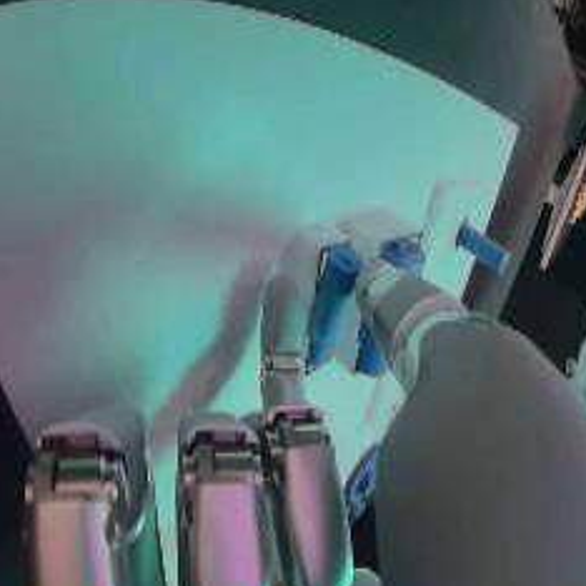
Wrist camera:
- Depth check: is the spot at (149, 204) in front of the spot at (229, 314) from the camera's point of view?
A) No
B) Yes
- B) Yes
- Depth check: is the spot at (306, 291) in front of the spot at (68, 264) from the camera's point of view?
A) Yes
B) No
- B) No
- Depth check: is the spot at (133, 221) in front of the spot at (184, 309) from the camera's point of view?
A) Yes
B) No
- A) Yes
- Range to the spot at (214, 204)?
A) 7.3 cm
B) 10.9 cm
- B) 10.9 cm
- How far off is the spot at (68, 264) from the spot at (184, 309)?
A) 2.2 cm
B) 4.2 cm
- B) 4.2 cm
- Give an estimate of the distance between the spot at (133, 221) and the spot at (229, 314).
A) 1.4 cm
B) 3.2 cm
C) 2.1 cm
D) 4.9 cm
- D) 4.9 cm
- How much is the distance from the spot at (306, 291) to the spot at (214, 204)?
A) 2.4 cm
B) 5.1 cm
- B) 5.1 cm
